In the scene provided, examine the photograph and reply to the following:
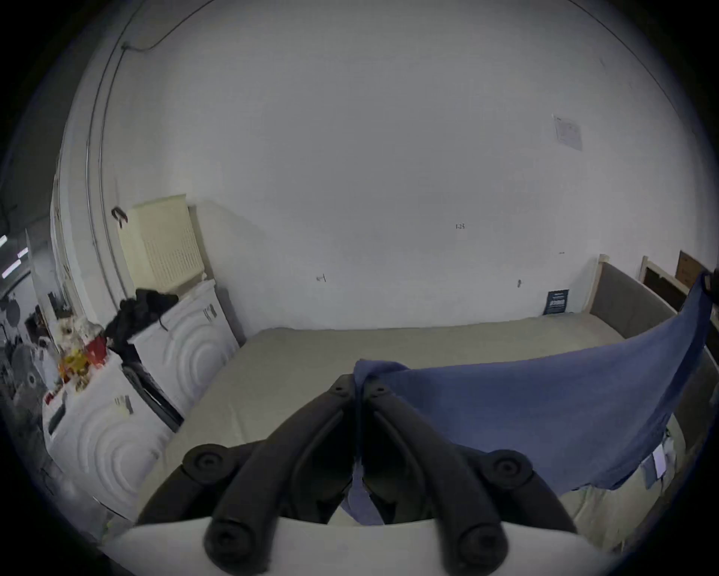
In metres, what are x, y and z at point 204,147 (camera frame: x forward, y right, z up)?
(0.769, -0.838, 0.763)

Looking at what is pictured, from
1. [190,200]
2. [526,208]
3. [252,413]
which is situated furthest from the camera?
[190,200]

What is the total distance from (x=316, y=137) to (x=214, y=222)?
70.8 centimetres

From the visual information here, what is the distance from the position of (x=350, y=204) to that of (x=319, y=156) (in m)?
0.25

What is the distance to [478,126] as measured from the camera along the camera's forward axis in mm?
613

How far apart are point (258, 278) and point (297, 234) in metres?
0.35

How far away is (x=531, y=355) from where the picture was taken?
66.3 cm

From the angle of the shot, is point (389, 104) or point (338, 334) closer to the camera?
point (389, 104)

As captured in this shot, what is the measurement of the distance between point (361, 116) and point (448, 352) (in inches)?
40.60

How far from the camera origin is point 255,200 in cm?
88.3

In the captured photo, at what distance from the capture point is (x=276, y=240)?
3.139 ft

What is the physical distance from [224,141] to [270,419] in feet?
4.11

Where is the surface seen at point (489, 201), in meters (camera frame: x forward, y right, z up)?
(0.742, 0.547, 0.371)

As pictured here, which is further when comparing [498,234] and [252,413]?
[498,234]

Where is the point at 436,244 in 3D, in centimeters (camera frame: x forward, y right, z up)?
(86.1, 32.6, 19.1)

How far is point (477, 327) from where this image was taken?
3.008 feet

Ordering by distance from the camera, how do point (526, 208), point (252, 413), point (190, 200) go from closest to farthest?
point (252, 413)
point (526, 208)
point (190, 200)

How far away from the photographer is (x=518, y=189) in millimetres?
692

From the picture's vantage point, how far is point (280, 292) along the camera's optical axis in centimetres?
107.7

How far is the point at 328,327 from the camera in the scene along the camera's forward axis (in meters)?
1.12

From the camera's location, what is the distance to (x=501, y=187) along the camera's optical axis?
70.8cm

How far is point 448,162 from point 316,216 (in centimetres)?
60.5

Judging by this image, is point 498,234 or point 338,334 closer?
point 498,234
